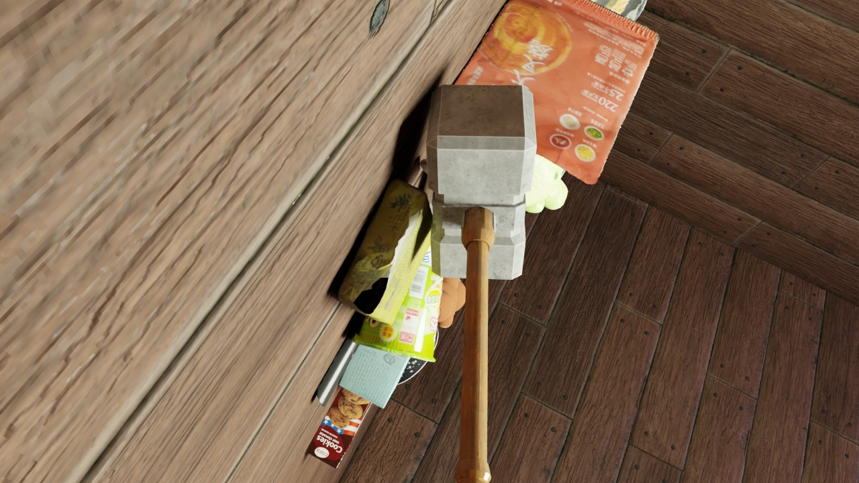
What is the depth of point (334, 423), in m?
0.927
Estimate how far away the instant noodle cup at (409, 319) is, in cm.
72.0
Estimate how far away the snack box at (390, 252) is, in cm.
59.4
